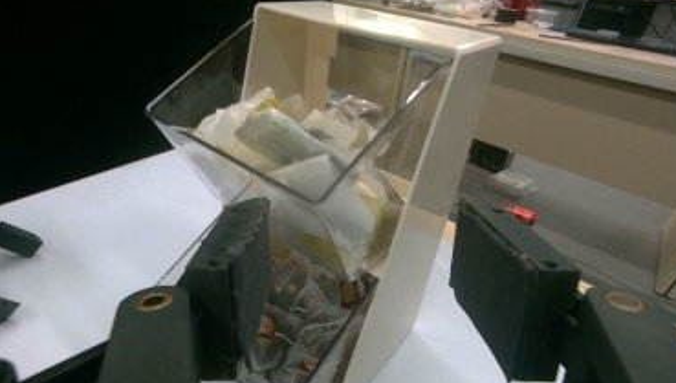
[request] Can you see whether the spot at pixel 447,299 or the spot at pixel 651,217 is farther from the camera?
[reply] spot at pixel 651,217
[request] What's the depth of the spot at pixel 378,288 in this frame (millimetres)?
[reply] 231
[request] Please tell me the depth of the spot at pixel 614,228 as seen from the camera. In millimetres, please.
[reply] 1777
[request] How far back from the spot at pixel 493,57 is the spot at pixel 436,213 along the optical axis (millimetres)?
[reply] 36
[request] How far is the spot at pixel 614,228 from the spot at pixel 447,299 (millimetres)?
[reply] 1774
[request] How much distance separates the camera from the spot at pixel 39,306 (millimetres)?
[reply] 332
